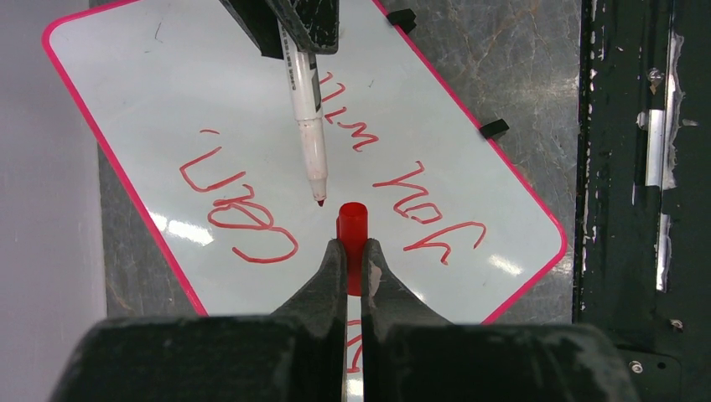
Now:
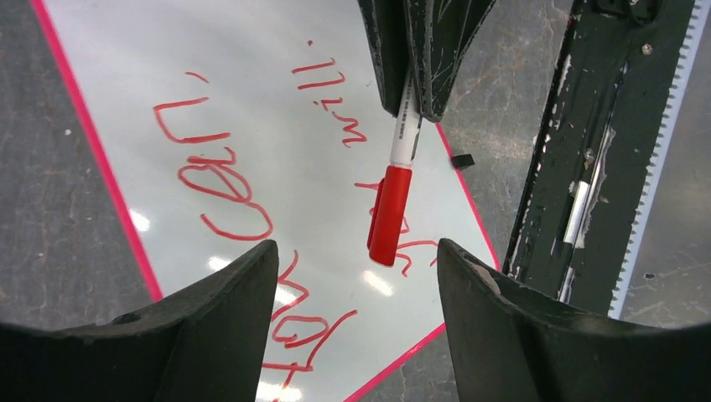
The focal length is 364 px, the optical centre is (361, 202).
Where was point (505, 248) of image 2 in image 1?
[572, 209]
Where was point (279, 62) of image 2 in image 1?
[279, 94]
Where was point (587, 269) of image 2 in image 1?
[687, 211]
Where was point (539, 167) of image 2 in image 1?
[591, 108]
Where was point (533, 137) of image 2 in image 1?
[574, 78]
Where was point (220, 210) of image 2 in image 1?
[247, 240]
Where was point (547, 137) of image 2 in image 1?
[593, 72]
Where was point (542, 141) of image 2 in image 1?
[587, 79]
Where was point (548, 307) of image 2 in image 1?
on the gripper
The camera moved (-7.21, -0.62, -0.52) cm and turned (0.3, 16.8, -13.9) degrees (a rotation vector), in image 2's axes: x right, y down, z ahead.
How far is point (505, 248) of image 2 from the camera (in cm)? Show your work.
Match in image 1: (572, 209)
Lens distortion: small
Without the rotation = (572, 209) rotated by (-0.3, -16.8, 13.9) degrees = (441, 243)
Disparity in x = 441 - 505 = -64 px
Pixels from centre = 441 - 361 = 80 px
Depth = (focal length * move right - pixels from centre * move ahead) / disparity = (364 * (-7.21) - 80 * (-0.52)) / (-64) = (-2624.44 - (-41.6)) / (-64) = -2582.84 / (-64) = 40.4 cm
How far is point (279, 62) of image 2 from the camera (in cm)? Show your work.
Match in image 1: (279, 94)
Lens distortion: small
Without the rotation = (279, 94) rotated by (-0.3, -16.8, 13.9) degrees = (190, 53)
Disparity in x = 190 - 279 = -89 px
Pixels from centre = 190 - 361 = -171 px
Depth = (focal length * move right - pixels from centre * move ahead) / disparity = (364 * (-7.21) - (-171) * (-0.52)) / (-89) = (-2624.44 - 88.92) / (-89) = -2713.36 / (-89) = 30.5 cm
